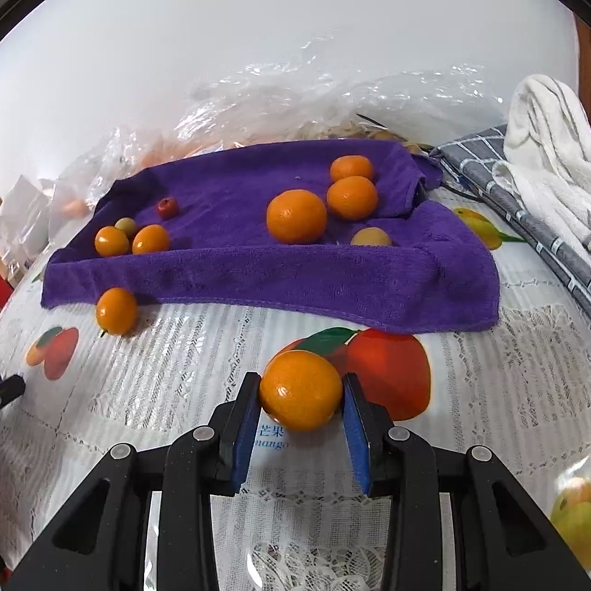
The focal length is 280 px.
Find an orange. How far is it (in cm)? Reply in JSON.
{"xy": [301, 390], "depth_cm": 10.1}
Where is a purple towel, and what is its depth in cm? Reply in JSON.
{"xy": [435, 282], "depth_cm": 13.1}
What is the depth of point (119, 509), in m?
0.043
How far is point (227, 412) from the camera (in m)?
0.092
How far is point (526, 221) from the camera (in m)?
0.162
